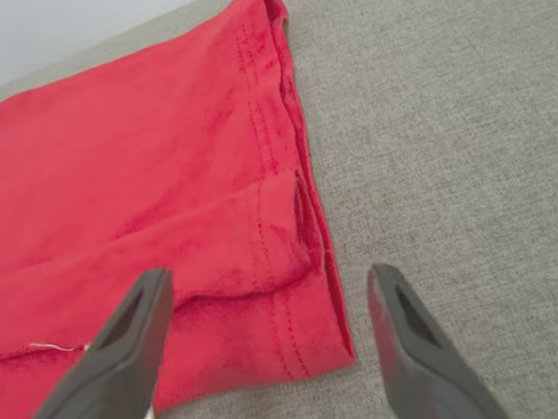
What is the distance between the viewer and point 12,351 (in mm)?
173

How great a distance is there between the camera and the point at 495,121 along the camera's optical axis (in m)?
0.18

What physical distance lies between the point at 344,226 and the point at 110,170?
5.01 inches

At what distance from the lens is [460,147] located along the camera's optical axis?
0.17m

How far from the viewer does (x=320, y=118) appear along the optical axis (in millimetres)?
210

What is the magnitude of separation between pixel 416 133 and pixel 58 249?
6.14 inches

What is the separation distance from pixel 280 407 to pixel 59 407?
7.8cm

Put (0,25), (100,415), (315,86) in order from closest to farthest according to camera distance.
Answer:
(100,415), (315,86), (0,25)

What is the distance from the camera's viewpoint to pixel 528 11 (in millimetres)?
213

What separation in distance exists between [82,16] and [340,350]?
0.51 metres

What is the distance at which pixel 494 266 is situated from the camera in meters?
0.14

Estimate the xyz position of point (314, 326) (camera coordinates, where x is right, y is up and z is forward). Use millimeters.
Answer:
(10, -34, 141)

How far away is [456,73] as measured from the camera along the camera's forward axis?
7.88 inches

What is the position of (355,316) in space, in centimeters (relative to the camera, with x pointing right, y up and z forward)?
(2.4, -3.3, 15.0)

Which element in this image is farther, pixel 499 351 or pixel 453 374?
pixel 499 351

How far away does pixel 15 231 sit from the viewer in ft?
0.77

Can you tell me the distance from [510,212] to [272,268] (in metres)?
0.07

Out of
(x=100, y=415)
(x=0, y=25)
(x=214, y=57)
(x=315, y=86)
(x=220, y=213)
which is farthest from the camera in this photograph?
(x=0, y=25)

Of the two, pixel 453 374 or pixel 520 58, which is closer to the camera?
pixel 453 374

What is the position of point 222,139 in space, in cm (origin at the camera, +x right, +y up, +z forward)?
(-2.5, 3.1, 22.5)

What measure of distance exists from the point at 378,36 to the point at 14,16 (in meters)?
0.44

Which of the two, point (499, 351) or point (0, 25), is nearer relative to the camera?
point (499, 351)

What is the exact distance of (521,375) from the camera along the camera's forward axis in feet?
0.39
